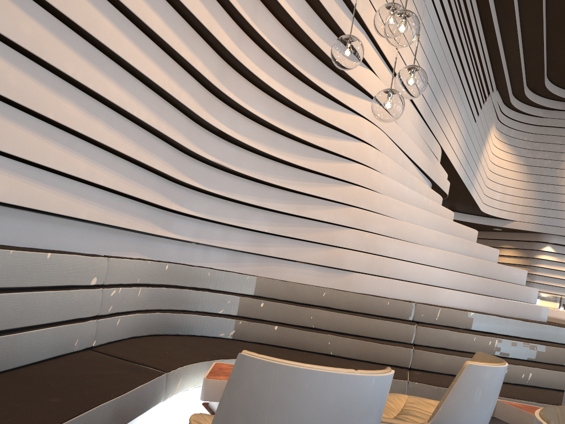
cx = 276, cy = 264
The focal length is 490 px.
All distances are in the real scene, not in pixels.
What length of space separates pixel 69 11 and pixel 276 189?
2.16 meters

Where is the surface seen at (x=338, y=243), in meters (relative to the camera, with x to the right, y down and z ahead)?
(0.52, -0.18, 4.08)

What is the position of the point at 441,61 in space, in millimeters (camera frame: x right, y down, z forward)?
(1901, -2347, 5610)

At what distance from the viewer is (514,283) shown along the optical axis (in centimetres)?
527

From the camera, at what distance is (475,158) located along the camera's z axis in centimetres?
870

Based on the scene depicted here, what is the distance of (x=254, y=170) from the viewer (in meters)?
3.55

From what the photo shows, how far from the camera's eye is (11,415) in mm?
1642

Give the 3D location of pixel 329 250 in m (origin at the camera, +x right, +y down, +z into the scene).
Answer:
(0.44, -0.12, 4.08)

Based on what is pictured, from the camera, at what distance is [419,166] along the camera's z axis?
5.31 metres

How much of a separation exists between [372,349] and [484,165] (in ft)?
23.6

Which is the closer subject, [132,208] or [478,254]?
[132,208]

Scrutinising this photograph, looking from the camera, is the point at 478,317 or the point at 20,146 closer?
the point at 20,146

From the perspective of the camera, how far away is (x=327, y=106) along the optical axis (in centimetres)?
369

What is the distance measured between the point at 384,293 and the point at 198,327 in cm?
166

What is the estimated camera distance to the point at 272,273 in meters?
4.00

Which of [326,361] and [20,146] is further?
[326,361]

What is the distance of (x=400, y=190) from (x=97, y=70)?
317 centimetres

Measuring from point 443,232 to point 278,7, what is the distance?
2.98 meters

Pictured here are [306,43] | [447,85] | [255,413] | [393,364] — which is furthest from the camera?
[447,85]

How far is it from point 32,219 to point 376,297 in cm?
283

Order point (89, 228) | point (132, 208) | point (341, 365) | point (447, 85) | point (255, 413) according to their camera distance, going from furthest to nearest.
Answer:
point (447, 85), point (341, 365), point (132, 208), point (89, 228), point (255, 413)

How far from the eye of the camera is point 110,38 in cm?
204

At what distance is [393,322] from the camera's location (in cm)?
408
